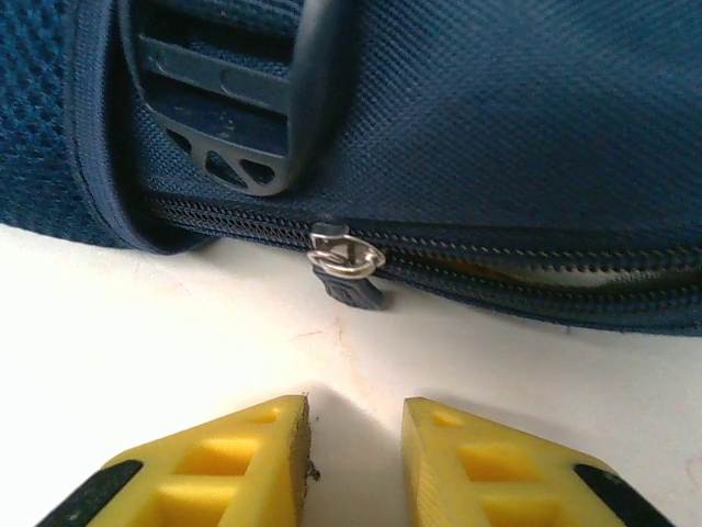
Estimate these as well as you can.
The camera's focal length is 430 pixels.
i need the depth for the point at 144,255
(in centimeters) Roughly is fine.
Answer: It's about 12 cm away.
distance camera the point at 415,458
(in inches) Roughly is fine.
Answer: Estimated at 3 in.
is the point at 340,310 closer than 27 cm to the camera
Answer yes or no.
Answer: yes
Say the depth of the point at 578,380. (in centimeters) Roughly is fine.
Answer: The point at 578,380 sits about 10 cm away.
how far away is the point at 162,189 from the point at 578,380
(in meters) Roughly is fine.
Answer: Somewhere around 0.10 m.
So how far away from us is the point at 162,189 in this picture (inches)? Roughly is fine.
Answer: 3 in from the camera.
